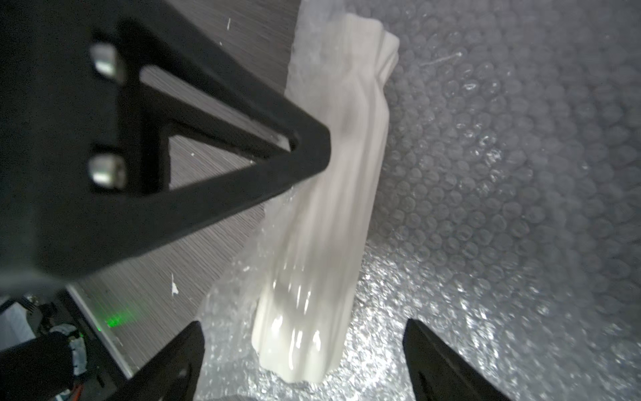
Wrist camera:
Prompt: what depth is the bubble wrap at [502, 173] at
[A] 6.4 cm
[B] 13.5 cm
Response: [B] 13.5 cm

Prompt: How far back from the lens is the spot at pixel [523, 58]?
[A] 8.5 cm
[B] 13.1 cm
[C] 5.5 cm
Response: [B] 13.1 cm

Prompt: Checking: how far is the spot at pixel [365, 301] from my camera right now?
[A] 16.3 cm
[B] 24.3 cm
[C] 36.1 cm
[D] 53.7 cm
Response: [A] 16.3 cm

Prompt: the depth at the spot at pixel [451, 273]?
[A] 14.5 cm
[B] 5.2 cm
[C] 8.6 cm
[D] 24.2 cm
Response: [A] 14.5 cm

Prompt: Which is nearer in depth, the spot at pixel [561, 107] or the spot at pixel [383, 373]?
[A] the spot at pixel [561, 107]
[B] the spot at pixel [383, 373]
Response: [A] the spot at pixel [561, 107]

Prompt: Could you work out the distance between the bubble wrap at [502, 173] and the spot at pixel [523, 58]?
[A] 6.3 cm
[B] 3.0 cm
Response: [A] 6.3 cm

